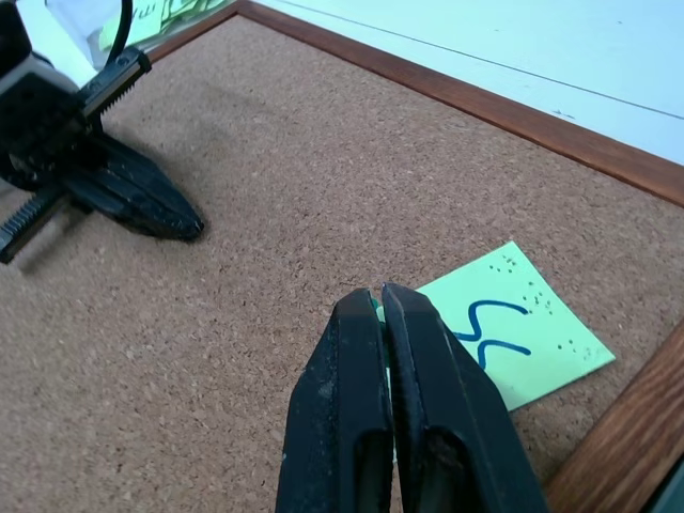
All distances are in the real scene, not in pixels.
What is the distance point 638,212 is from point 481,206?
57mm

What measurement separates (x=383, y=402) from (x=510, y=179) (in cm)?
14.6

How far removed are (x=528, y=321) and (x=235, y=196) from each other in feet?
0.473

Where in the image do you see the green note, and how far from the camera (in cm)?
(524,331), 14.0 cm

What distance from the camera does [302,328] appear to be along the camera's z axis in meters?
0.159

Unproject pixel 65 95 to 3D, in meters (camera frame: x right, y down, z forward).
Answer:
(-0.125, -0.075, 0.192)

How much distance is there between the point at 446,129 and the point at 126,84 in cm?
15.3

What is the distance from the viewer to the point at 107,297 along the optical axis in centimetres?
18.9

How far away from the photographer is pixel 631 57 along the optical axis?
0.210 metres

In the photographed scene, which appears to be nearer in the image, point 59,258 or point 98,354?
point 98,354

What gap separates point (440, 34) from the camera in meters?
0.257

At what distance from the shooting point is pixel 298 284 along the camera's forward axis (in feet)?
0.562

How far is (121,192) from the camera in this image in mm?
190

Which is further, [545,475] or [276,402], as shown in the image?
[276,402]

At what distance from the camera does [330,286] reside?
0.167 meters

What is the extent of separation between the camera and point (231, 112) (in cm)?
25.7

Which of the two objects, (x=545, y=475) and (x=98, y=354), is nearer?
(x=545, y=475)

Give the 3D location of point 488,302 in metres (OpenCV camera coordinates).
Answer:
(0.053, 0.016, 0.149)
